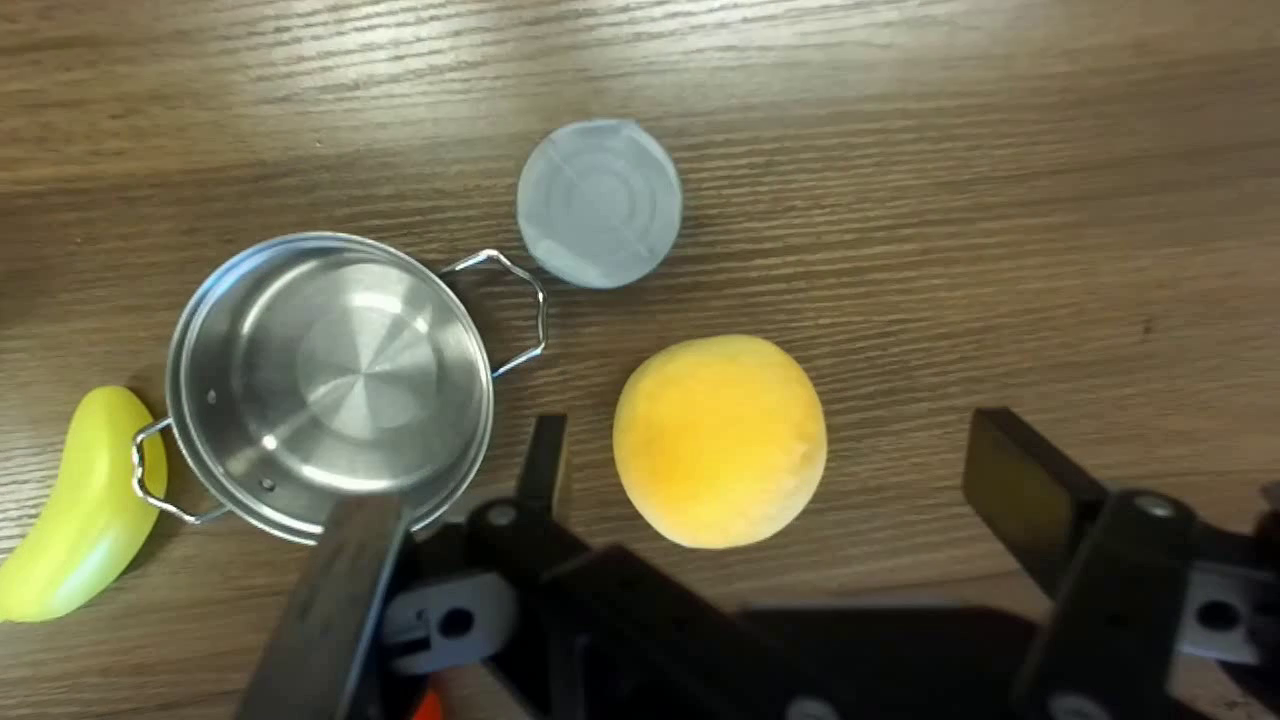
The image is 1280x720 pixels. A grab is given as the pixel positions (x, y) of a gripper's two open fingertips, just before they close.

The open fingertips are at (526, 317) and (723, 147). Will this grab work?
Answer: Yes

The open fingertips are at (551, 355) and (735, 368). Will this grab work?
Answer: No

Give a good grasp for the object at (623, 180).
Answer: [[552, 305], [654, 101]]

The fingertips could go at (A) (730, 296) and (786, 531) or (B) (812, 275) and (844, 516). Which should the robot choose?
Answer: A

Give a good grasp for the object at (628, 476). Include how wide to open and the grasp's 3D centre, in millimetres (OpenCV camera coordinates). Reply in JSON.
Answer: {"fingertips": [[591, 482], [839, 377]], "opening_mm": 88, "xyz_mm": [23, 22, 240]}

